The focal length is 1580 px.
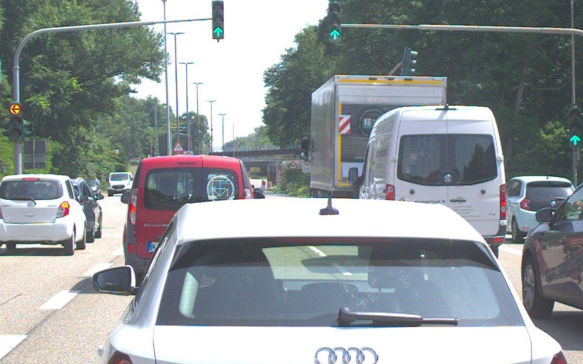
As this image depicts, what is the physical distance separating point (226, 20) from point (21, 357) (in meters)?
34.0

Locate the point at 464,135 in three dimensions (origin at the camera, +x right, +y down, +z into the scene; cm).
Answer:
(271, -74, 2485)

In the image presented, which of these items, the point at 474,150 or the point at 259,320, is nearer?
the point at 259,320

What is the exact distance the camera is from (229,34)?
46.5 m

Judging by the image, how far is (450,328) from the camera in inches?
201

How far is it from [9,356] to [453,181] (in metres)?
12.7

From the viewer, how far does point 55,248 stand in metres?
31.4

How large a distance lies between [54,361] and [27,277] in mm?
10199

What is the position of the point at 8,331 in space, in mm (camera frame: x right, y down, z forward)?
(-2713, 1431, 15097)

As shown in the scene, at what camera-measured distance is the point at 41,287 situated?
68.9 feet

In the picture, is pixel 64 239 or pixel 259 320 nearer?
pixel 259 320

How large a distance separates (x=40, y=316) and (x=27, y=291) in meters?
3.52

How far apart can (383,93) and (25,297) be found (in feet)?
58.8

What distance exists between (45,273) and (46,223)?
5.45 metres

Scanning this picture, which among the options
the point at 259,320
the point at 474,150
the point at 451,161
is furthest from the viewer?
the point at 451,161

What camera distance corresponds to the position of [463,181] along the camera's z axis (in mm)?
24735

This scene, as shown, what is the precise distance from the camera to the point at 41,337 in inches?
577

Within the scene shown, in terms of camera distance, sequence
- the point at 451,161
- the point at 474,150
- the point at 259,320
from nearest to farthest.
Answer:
1. the point at 259,320
2. the point at 474,150
3. the point at 451,161

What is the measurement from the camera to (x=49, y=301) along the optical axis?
18632 mm

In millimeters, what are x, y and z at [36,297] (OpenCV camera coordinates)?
(-3180, 1432, 19579)

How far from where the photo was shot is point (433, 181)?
2461cm

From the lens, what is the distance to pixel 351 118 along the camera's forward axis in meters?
35.9
